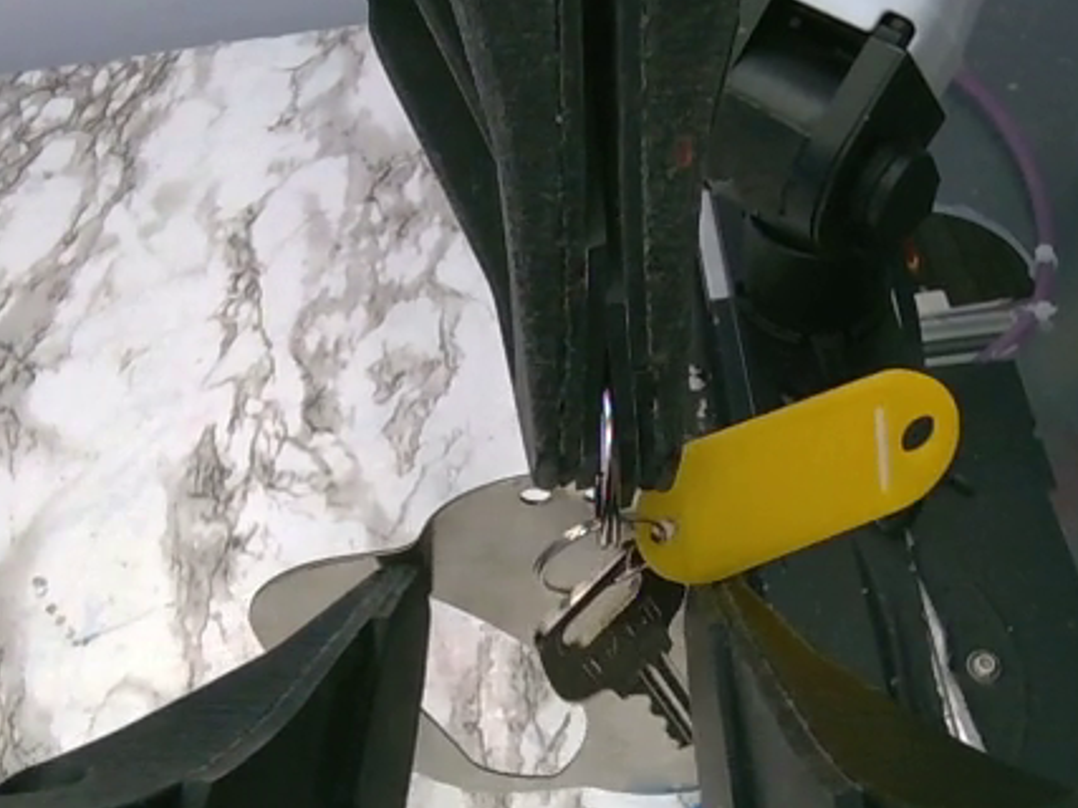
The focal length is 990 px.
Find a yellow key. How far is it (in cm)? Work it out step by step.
Pixel: (768, 486)
Opposite edges: (637, 536), (957, 416)
Size in pixels = √((957 - 637)² + (536 - 416)²) = 342 px
True size ≈ 4.8 cm
Depth = focal length × true size / size in pixels = 990 × 4.8 / 342 = 13.9 cm
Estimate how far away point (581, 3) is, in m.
0.10
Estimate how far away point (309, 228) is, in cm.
51.8
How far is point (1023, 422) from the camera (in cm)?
41.3
